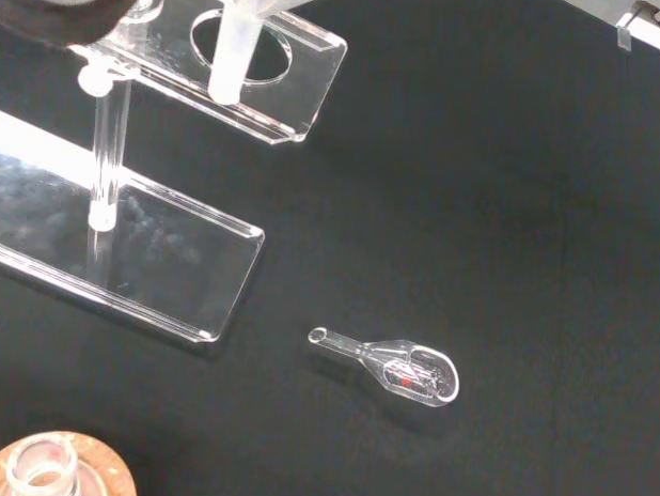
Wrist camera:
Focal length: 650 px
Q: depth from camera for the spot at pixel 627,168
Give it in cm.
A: Roughly 66.7 cm
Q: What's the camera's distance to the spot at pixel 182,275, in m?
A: Roughly 0.432 m
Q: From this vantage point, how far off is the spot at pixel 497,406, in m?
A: Roughly 0.461 m
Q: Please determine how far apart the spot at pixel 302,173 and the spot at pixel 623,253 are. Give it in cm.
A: Roughly 30.5 cm
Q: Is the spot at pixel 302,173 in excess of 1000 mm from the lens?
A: No
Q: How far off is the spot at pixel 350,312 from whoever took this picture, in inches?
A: Roughly 18.2 in
